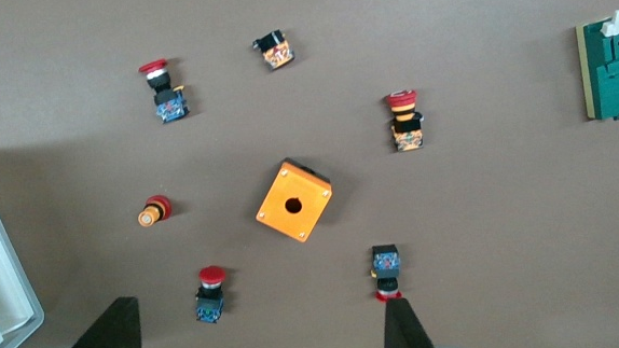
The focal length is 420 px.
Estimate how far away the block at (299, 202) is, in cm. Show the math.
Physical size ≈ 6.9 cm
Opposite edges: (271, 188), (320, 213)
Size in pixels = √((320 - 271)² + (213 - 188)²) = 55 px
Distance from the camera = focal length × physical size / size in pixels = 420 × 6.9 / 55 = 52.7 cm
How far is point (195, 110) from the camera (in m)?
0.568
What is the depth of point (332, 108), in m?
0.559
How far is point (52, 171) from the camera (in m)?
0.600
